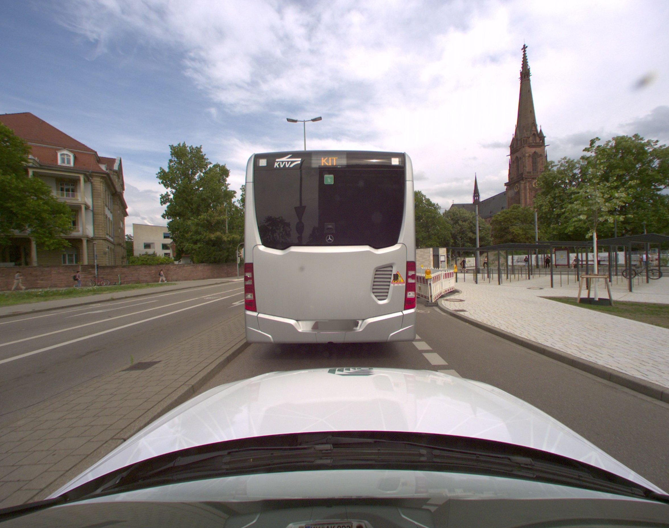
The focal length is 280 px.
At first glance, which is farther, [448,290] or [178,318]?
[448,290]

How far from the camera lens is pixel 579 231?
45784 millimetres

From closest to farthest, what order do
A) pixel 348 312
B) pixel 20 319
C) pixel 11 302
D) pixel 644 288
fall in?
pixel 348 312
pixel 20 319
pixel 644 288
pixel 11 302

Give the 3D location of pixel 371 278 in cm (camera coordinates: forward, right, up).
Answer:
(392, 54, -20)

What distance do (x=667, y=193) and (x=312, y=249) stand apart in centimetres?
6447

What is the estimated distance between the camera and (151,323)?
28.1 ft

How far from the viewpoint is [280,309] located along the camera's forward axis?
3964mm

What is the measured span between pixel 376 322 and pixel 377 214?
153 cm

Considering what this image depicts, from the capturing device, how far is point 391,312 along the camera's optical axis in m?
3.95

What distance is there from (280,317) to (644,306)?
12.8 metres

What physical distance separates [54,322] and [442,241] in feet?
245

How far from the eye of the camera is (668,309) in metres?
8.66

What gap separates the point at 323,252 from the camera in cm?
395

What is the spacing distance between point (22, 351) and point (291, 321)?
6475 mm

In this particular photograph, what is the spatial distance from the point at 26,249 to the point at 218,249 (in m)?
22.4

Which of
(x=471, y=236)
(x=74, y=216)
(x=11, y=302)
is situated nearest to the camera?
(x=11, y=302)

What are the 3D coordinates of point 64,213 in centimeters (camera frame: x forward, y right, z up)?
(3132, -2910, 546)

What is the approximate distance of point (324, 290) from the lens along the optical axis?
3.93m

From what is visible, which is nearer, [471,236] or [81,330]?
[81,330]

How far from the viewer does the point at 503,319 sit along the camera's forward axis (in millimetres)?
6663

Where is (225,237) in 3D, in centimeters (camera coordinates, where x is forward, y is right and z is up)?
(4188, -1612, 386)

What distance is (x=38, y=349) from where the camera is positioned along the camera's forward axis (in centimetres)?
633

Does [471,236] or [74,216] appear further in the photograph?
[471,236]
